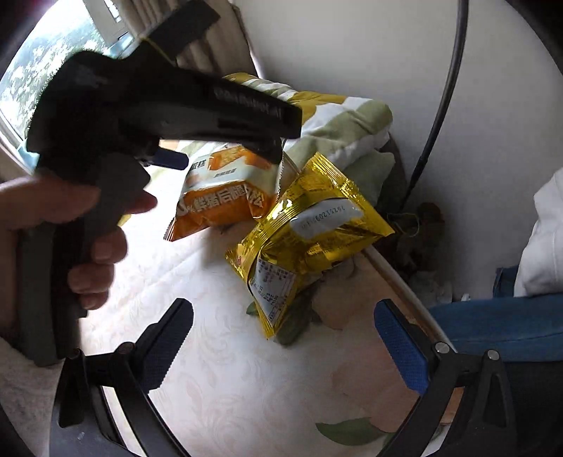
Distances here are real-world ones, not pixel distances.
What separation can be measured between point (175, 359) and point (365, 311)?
0.174 meters

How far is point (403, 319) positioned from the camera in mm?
84

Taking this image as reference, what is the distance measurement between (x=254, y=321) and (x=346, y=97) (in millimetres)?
532

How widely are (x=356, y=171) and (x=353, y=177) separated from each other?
0.053 feet

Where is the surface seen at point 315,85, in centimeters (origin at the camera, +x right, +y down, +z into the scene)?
(14.8, -67.6, 75.6)

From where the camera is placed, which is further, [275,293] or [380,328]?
[275,293]

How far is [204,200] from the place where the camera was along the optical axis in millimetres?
176

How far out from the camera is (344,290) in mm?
160

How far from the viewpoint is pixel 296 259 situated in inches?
5.49

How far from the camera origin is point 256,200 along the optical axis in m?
0.164

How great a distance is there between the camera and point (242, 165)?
0.174m

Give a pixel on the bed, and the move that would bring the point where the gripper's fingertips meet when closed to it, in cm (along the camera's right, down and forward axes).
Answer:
(218,380), offset (-5.4, 8.1, 2.0)

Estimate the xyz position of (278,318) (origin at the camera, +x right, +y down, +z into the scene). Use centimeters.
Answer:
(-0.2, 5.5, 14.6)

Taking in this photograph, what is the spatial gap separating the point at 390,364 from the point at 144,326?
0.233 m

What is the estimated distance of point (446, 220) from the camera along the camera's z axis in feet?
1.879

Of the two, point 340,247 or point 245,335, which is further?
point 245,335

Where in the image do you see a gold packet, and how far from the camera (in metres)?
(306,243), 0.135 metres

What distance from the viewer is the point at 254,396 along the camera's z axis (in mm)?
138

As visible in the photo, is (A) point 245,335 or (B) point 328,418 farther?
(A) point 245,335
